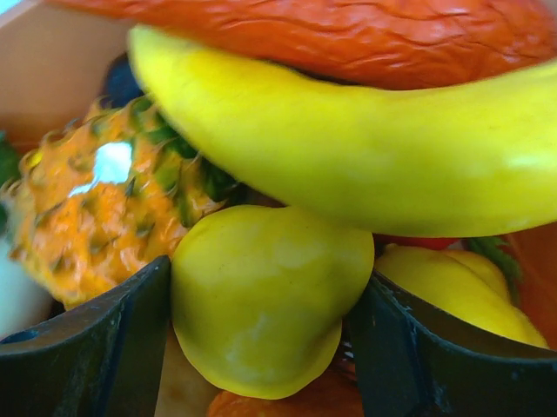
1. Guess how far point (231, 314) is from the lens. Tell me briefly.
Along the camera's viewing axis, point (231, 314) is 11.4 centimetres out.
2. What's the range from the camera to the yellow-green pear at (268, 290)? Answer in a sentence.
The estimated depth of the yellow-green pear at (268, 290) from the camera is 11.1 centimetres.
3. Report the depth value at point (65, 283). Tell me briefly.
The depth at point (65, 283) is 15.5 centimetres.
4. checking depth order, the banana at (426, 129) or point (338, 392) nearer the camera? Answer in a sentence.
Looking at the banana at (426, 129) and point (338, 392), what sits nearer the lens is the banana at (426, 129).
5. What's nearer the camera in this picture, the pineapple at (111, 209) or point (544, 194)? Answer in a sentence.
Comparing the pineapple at (111, 209) with point (544, 194), the nearer to the camera is point (544, 194).
